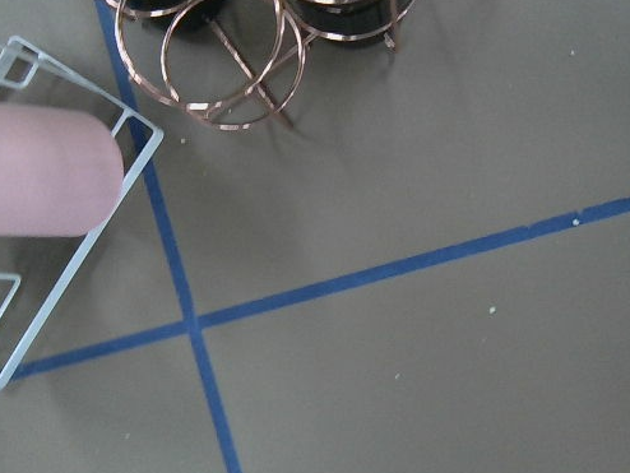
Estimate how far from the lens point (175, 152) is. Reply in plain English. From the viewpoint of this photo, point (175, 152) is 413 millimetres away.
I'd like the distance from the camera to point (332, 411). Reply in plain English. From where the picture was taken, point (332, 411) is about 399 millimetres away.
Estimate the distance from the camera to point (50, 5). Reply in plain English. Point (50, 5) has a depth from the camera of 423 millimetres.
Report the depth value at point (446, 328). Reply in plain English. Judging by eye, point (446, 328) is 389 millimetres from the camera.
